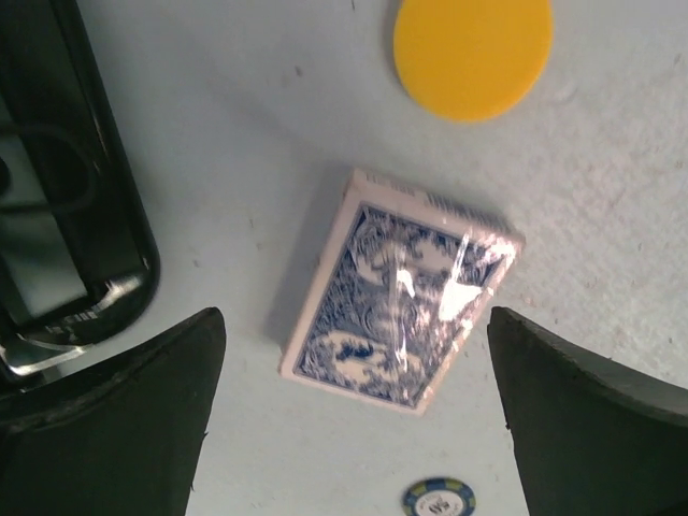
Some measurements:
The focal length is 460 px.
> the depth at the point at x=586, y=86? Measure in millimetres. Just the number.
153
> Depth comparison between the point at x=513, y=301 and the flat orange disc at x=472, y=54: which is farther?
point at x=513, y=301
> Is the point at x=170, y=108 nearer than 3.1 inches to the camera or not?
no
